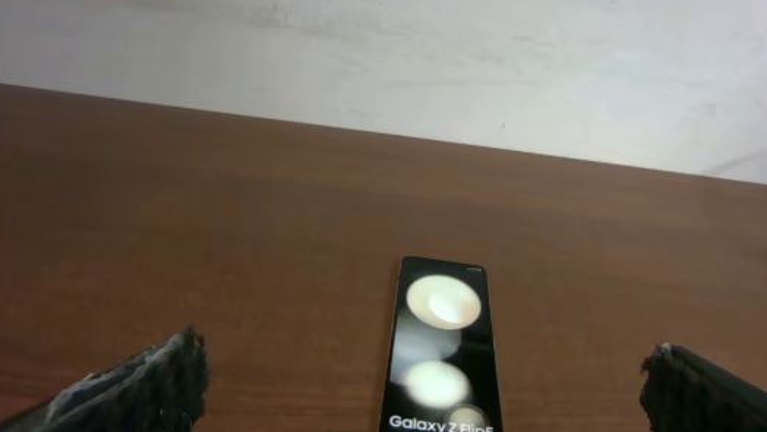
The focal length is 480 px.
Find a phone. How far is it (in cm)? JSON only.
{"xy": [439, 419], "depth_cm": 27.4}
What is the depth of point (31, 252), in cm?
34.0
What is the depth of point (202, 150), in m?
0.506
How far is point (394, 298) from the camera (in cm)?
35.8
